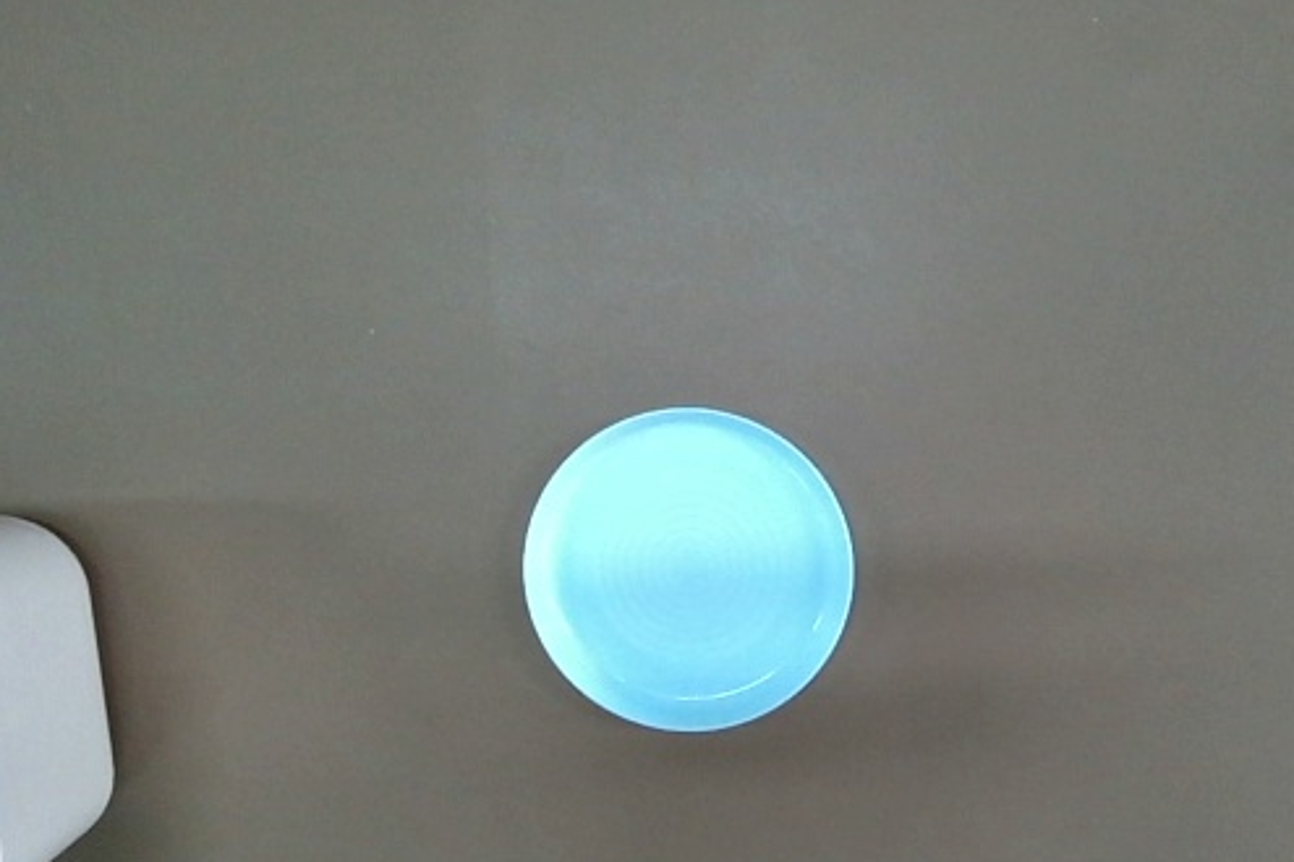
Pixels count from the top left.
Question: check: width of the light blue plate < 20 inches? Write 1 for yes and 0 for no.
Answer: 1

